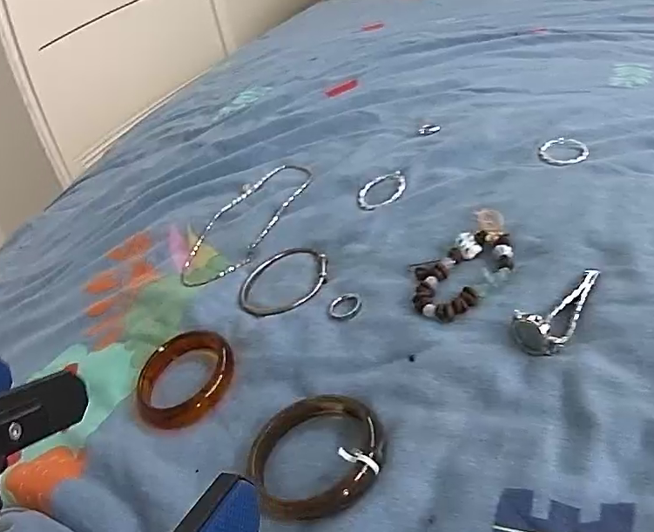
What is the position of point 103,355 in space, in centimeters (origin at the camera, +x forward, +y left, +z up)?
(40.2, 18.4, -6.4)

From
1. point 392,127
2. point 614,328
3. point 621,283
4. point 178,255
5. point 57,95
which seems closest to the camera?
point 614,328

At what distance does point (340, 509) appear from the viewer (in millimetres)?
231

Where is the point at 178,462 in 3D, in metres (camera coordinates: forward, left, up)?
(0.290, 0.091, -0.108)

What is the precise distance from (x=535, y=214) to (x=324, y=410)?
7.49 inches

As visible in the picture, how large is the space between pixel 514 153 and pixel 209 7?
57.66 inches

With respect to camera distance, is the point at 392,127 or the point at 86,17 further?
the point at 86,17

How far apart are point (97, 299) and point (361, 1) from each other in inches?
44.72

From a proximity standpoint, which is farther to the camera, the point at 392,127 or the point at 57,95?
the point at 57,95

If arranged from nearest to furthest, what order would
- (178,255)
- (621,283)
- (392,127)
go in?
(621,283)
(178,255)
(392,127)

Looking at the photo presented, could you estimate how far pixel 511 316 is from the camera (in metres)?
0.285

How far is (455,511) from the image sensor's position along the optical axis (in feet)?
0.691

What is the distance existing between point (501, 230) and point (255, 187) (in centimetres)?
25.5

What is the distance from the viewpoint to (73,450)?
1.078ft

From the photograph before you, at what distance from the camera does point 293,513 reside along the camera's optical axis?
23.7 cm

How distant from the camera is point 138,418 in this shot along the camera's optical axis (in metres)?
0.330

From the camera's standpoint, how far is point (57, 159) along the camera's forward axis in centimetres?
119.6

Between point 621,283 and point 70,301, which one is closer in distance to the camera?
point 621,283

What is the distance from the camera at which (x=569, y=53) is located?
60.3 cm

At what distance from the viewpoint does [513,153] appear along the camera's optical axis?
16.37 inches

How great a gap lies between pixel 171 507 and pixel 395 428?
131 mm

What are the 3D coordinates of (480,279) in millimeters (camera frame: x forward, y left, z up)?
(316, -93, -8)

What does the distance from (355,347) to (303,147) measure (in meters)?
0.288
